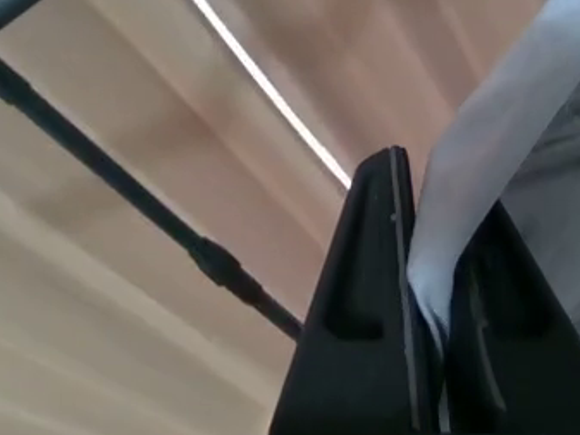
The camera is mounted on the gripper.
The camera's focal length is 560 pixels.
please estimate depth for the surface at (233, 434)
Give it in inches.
55.7in
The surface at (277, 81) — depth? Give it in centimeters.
83.3cm
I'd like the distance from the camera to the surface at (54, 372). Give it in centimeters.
122.4cm
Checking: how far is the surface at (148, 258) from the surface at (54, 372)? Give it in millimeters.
379mm
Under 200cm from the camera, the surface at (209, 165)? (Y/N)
Y
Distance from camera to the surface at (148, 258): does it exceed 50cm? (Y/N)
Y
